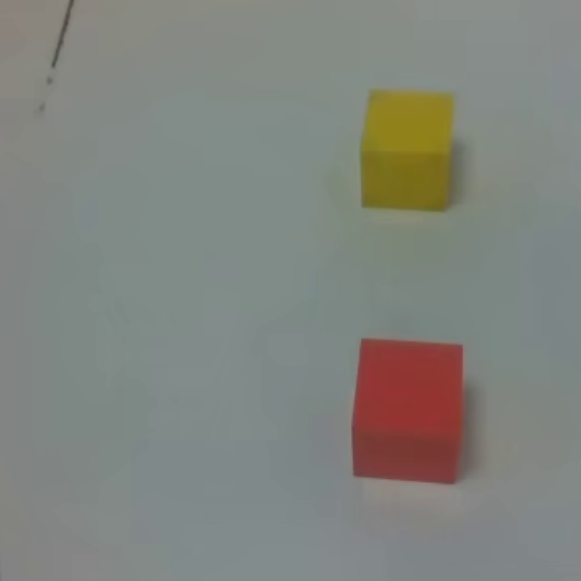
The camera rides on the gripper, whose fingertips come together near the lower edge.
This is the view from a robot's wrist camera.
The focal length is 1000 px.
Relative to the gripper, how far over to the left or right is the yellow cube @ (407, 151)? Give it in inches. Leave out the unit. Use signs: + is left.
-2.0

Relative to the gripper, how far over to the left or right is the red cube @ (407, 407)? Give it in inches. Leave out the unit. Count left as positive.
-1.6

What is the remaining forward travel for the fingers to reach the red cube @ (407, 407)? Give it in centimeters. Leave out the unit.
22.9

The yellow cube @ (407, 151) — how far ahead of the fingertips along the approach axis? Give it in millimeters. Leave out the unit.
346

